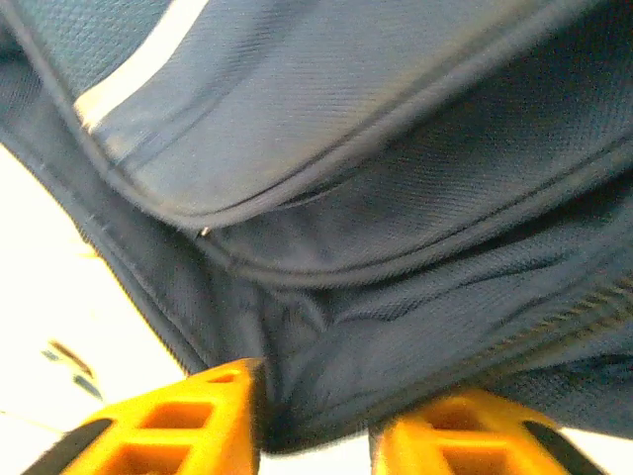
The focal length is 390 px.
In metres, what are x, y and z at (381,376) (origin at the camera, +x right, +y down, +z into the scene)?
(0.011, 0.025, 0.068)

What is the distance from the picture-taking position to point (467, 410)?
6.9cm

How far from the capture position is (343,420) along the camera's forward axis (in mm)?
68

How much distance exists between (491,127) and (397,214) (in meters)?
0.027

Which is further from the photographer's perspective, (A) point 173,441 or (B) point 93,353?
(B) point 93,353

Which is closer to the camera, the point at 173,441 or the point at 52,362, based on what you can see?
the point at 173,441

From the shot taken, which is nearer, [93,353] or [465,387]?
[465,387]

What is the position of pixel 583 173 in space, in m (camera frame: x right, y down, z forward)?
(0.049, -0.012, 0.071)

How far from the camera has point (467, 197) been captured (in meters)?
0.082

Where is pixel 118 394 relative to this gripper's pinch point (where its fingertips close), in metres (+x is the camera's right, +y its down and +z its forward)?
(-0.196, 0.118, 0.280)

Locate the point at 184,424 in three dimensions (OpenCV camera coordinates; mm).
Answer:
(-26, 36, 74)

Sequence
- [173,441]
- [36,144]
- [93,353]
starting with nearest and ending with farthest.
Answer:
[173,441] → [36,144] → [93,353]

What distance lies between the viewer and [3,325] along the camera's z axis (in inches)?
17.79

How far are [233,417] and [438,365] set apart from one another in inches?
1.39

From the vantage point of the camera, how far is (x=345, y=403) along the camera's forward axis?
2.75 inches

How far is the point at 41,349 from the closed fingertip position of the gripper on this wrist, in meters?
0.464

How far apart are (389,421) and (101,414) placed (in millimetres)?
49

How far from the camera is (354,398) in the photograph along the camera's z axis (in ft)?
0.227

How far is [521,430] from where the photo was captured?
0.198ft

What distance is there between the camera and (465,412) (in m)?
0.070

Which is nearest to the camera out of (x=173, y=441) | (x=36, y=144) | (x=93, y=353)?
(x=173, y=441)

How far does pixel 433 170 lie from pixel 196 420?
0.072 meters

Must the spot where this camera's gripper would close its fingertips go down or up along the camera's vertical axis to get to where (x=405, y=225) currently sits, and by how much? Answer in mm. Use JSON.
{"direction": "up", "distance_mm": 38}

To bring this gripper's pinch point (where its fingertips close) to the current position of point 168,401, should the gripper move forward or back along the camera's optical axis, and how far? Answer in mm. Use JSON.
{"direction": "back", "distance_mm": 23}

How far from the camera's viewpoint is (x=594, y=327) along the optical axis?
5.5cm

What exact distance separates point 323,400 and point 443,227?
4.4cm
